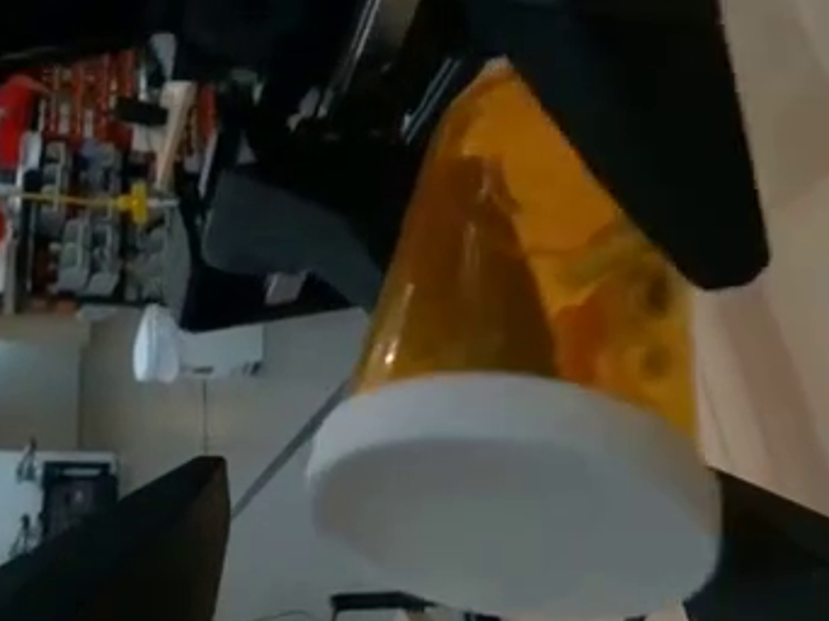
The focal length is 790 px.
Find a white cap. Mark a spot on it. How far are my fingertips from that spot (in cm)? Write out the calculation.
Where the fingertips would meet: pixel (463, 498), depth ≈ 11.0 cm
White cap: pixel (512, 491), depth ≈ 8.1 cm
Forward = object depth - fingertip depth = 8.1 - 11.0 = -2.9 cm
Right of the fingertips ≈ 0.2 cm
Down from the fingertips ≈ -0.6 cm
Total distance = sqrt(forward^2 + right^2 + down^2) = sqrt((-2.9)^2 + 0.2^2 + (-0.6)^2) = 3.0 cm
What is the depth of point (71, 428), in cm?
504.0
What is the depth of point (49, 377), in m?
5.057
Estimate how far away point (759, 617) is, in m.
0.085
